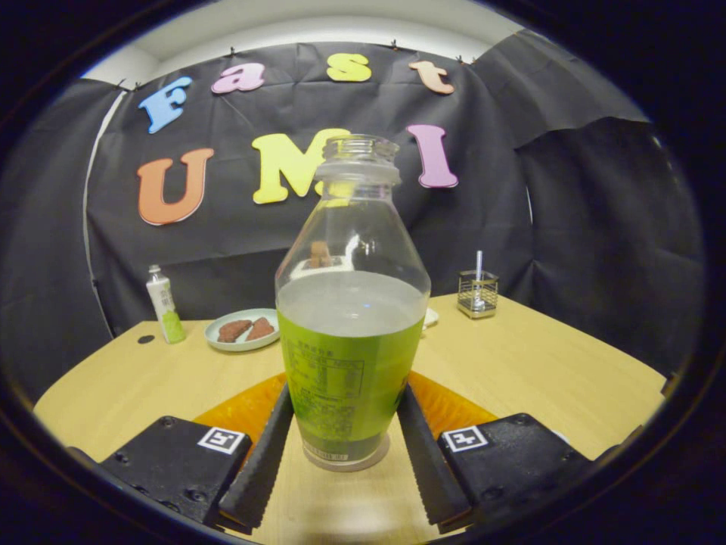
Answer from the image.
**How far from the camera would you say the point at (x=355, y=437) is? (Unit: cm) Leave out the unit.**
9.6

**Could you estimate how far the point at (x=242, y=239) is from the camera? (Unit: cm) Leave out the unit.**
63.1

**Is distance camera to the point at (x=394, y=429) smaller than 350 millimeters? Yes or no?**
Yes

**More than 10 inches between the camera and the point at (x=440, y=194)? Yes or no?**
Yes

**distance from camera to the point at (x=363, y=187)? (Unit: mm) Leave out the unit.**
88

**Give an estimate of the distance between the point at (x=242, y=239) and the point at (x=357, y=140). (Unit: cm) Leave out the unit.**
64.9

